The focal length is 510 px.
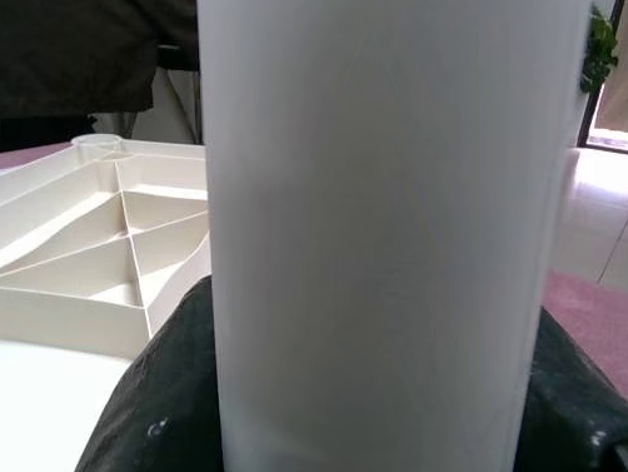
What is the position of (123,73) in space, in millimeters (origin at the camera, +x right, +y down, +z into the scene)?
(-324, -277, 842)

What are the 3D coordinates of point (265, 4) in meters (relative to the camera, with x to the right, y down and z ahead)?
(-0.005, -0.026, 0.055)

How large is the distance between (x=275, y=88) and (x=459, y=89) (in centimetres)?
2.0

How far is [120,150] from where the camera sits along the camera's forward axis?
1.460 feet

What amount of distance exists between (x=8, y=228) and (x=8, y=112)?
57.0cm

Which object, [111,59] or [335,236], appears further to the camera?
[111,59]

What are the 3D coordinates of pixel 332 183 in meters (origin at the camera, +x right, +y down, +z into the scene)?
(0.002, -0.006, 0.057)

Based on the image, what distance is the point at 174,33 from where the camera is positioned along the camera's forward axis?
873mm

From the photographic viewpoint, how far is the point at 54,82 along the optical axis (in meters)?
0.791

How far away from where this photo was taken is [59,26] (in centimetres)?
78.0

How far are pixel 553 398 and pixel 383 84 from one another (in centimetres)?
4.2

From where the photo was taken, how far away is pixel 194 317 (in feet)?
0.226

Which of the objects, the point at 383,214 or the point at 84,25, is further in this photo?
the point at 84,25

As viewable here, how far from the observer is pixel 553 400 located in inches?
2.41

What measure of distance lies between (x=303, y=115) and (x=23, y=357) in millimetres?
226

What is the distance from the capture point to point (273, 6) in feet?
0.180

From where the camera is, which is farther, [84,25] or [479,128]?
[84,25]

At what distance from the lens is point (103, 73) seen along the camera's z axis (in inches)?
32.38

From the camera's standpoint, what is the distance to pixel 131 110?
2.847ft

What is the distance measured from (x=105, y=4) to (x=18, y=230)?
625 mm
